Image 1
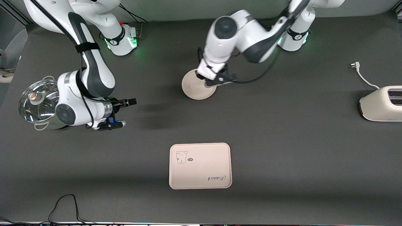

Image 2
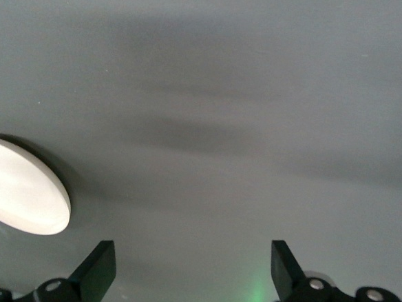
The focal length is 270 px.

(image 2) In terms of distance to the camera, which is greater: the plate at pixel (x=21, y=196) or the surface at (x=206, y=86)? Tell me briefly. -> It would be the plate at pixel (x=21, y=196).
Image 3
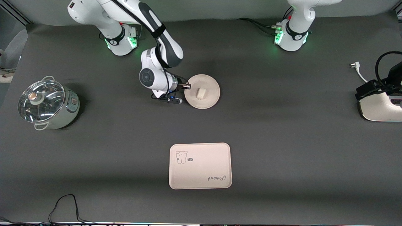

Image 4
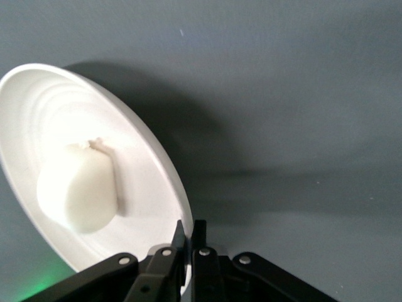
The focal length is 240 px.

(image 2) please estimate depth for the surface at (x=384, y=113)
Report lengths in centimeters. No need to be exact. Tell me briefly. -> I'd say 24 cm.
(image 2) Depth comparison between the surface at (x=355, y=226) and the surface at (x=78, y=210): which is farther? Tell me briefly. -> The surface at (x=78, y=210) is deeper.
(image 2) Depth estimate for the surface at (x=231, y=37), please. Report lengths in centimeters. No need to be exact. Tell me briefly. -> The depth is 23 cm.
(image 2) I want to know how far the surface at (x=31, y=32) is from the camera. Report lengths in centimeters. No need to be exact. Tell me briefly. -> Roughly 27 cm from the viewpoint.
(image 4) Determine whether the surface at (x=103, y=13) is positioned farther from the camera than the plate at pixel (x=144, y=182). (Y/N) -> N
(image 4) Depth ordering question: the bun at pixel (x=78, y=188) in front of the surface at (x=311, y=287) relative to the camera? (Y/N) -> N
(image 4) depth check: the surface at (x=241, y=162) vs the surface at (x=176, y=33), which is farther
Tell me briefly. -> The surface at (x=241, y=162) sits farther back.
